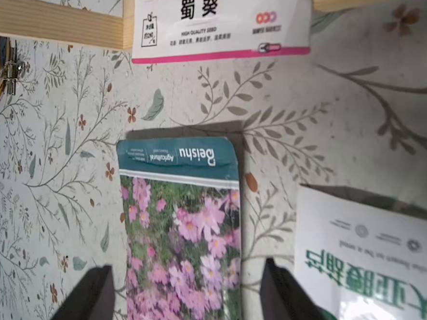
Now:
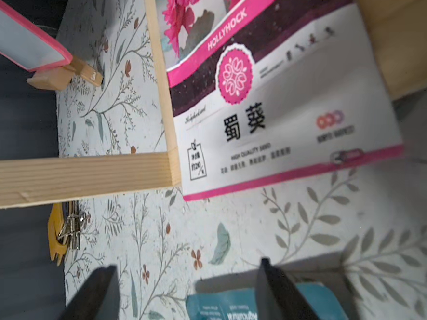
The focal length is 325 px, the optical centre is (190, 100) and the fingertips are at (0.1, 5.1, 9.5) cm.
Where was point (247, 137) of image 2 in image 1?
[199, 18]
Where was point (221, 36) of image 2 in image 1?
out of view
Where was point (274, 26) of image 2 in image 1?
out of view
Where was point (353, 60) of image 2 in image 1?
out of view
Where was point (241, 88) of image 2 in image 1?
out of view
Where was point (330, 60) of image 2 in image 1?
out of view
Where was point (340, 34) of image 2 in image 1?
out of view
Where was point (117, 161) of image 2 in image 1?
[76, 14]
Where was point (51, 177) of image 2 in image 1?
[12, 12]
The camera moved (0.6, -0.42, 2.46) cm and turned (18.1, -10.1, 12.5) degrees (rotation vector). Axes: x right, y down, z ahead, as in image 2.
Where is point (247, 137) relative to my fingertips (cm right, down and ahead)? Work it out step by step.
Same point in image 1: (199, 18)
Lens distortion: small, but non-square pixels can throw off triangulation
Depth ≈ 13.7 cm
Right of the camera ≈ 2.4 cm
Down from the camera ≈ 1.4 cm
Offset = (right, down, depth) - fingertips = (2.4, 1.4, 13.7) - (0.1, 5.1, 9.5) = (2.3, -3.7, 4.2) cm
Between the fingers? no
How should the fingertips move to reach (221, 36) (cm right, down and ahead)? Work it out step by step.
Same point in image 1: out of view, so can't triangulate
Depth ≈ 15.7 cm
Right of the camera ≈ 1.5 cm
Down from the camera ≈ -2.9 cm
Offset = (right, down, depth) - fingertips = (1.5, -2.9, 15.7) - (0.1, 5.1, 9.5) = (1.4, -8.0, 6.2) cm
Between the fingers? no
